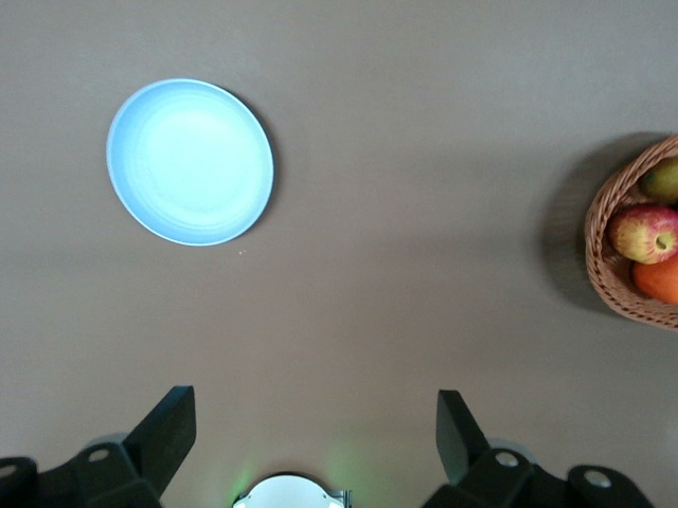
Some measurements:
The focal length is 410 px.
Question: Estimate the camera's range to the blue plate at (189, 161). Tell me briefly.
Answer: The depth of the blue plate at (189, 161) is 510 mm.

Question: The apple at (644, 232) is less than 200 mm from camera, true? Write 1 for yes and 0 for no.
Answer: 0

Question: I need to know which of the surface at (474, 357) and the surface at (435, 34) is farther from the camera. Answer in a sentence.
Answer: Checking the surface at (474, 357) against the surface at (435, 34), the farther from the camera turns out to be the surface at (474, 357).

